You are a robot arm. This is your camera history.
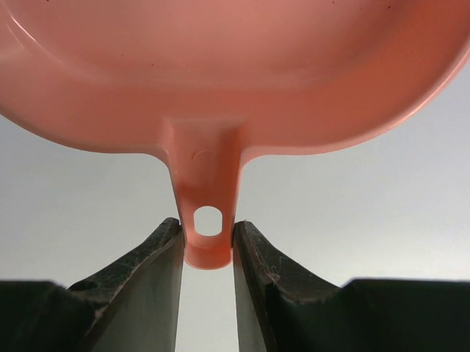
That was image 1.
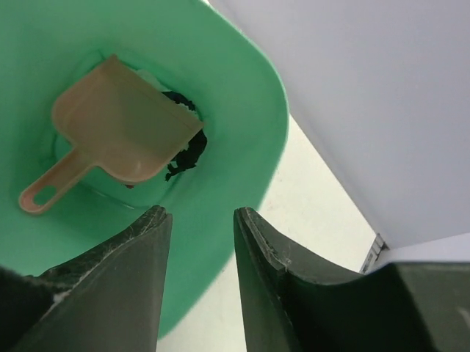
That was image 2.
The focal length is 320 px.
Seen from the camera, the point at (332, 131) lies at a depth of 784 mm.
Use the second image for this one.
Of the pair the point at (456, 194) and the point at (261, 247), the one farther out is the point at (456, 194).
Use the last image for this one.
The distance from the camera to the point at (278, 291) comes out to 70 mm.
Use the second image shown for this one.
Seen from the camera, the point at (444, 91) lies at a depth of 619 mm.
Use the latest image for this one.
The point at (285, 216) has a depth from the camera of 628 mm.
